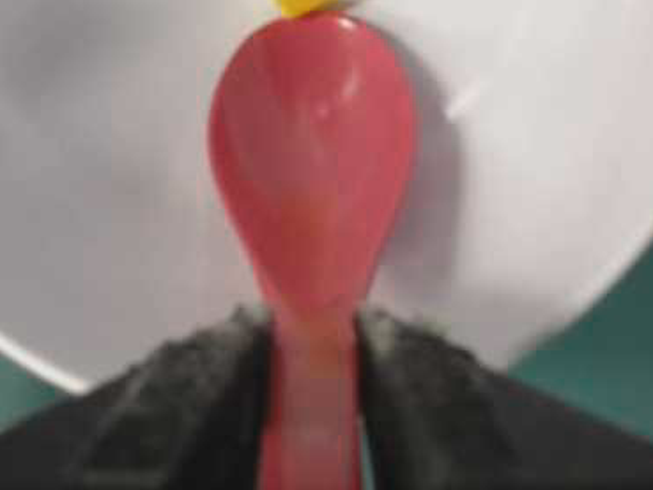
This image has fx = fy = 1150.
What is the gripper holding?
The gripper is holding a red spoon by its handle.
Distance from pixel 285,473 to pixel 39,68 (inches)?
around 4 inches
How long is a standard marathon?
About 42.2 kilometres
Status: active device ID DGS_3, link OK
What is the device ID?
The device ID is DGS_3.
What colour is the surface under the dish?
Dark green
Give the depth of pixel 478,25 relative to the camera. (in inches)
around 8 inches
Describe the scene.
A red spoon is held between dark, blurry gripper fingers above a white, round dish. A small part of something yellow shows at the top edge near the spoon's tip. A green surface is visible beyond the dish.
